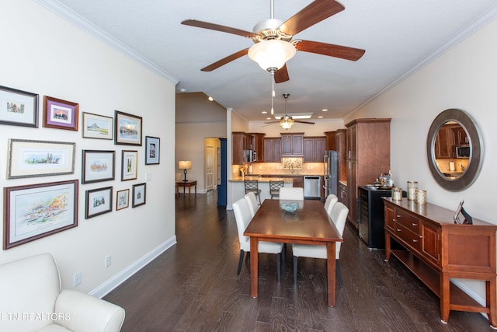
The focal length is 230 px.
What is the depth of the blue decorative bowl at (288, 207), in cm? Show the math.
Edge pixels: (280, 206), (299, 206)
True size ≈ 25.7 cm
Size in pixels = 299 − 280 = 19 px
Distance = focal length × true size ÷ size in pixels = 230 × 25.7 ÷ 19 = 311.1 cm
